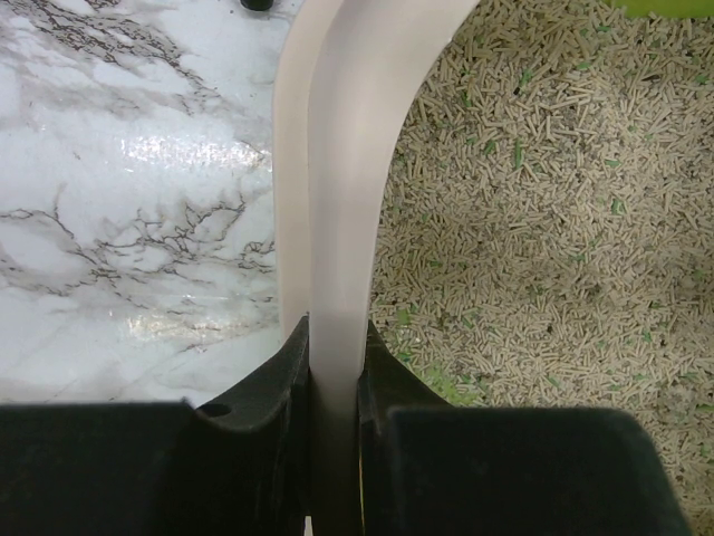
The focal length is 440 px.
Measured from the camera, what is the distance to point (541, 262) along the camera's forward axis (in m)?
0.23

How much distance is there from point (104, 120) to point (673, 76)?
283 mm

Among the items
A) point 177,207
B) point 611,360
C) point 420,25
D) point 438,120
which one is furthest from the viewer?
point 611,360

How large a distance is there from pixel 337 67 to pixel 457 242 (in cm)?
15.4

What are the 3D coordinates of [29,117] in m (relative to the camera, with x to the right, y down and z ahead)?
(-0.163, -0.077, 0.213)

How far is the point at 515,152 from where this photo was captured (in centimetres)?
21.7

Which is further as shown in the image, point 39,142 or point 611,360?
point 611,360

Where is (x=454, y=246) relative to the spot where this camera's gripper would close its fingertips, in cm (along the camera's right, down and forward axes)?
(5.6, -3.3, 8.0)

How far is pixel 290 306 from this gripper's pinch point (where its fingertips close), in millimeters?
94

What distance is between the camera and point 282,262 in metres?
0.23

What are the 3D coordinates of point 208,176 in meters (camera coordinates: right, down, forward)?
(-0.078, -0.050, 0.224)

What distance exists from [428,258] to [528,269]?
2.17 inches

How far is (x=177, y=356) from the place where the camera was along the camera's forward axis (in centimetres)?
23.8

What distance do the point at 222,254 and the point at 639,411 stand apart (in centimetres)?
25.7

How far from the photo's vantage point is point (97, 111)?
21.5cm

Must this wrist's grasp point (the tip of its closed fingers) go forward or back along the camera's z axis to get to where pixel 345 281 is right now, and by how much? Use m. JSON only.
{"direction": "back", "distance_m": 0.053}

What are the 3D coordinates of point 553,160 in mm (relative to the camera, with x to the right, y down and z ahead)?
(98, -57, 220)

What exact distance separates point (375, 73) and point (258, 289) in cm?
16.8

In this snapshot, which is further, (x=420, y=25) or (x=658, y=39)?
(x=658, y=39)

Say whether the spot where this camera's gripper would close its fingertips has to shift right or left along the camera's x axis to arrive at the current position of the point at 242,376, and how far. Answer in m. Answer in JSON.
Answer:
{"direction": "left", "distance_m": 0.059}

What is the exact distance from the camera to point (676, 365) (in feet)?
0.82

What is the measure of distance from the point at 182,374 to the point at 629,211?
0.26 metres

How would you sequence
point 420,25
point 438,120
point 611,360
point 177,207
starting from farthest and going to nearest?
point 611,360 > point 177,207 > point 438,120 > point 420,25

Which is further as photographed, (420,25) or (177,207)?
(177,207)

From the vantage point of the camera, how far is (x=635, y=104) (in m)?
0.22

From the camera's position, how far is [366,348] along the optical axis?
0.363ft

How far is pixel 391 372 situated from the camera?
0.312 feet
